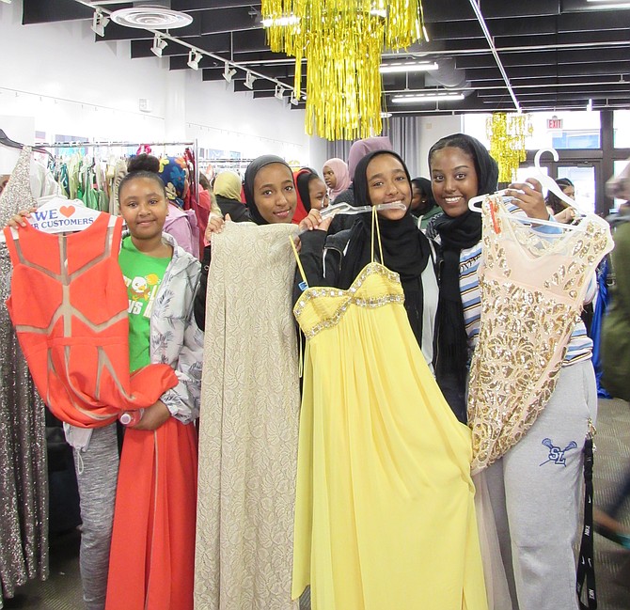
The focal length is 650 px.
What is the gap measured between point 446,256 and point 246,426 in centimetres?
77

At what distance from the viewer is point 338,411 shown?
1744mm

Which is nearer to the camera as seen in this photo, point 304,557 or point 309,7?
point 304,557

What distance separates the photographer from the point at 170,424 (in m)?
2.10

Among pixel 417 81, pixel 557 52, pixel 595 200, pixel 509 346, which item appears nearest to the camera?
pixel 509 346

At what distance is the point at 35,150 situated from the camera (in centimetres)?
318

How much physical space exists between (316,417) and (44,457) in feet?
4.15

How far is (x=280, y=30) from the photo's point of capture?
95.7 inches

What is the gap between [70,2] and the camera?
6016 mm

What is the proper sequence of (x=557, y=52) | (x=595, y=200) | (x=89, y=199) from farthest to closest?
(x=595, y=200) > (x=557, y=52) > (x=89, y=199)

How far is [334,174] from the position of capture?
16.4 feet

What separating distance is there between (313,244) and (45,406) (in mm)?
1460

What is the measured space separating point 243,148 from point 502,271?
918 centimetres

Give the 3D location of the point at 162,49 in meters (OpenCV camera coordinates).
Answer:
(-1.69, -2.83, 7.24)

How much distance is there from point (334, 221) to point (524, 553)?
1.12m

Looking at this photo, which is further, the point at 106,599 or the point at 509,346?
the point at 106,599

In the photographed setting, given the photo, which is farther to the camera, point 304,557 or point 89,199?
point 89,199

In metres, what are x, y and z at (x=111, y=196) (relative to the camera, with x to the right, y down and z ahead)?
(-1.32, -0.70, 4.23)

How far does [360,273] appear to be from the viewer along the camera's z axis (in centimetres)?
181

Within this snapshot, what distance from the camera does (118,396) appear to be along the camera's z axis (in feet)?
6.50

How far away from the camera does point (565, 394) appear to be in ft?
5.69

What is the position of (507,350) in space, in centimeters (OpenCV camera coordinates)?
(51, 12, 173)

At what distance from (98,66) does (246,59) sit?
2.07m
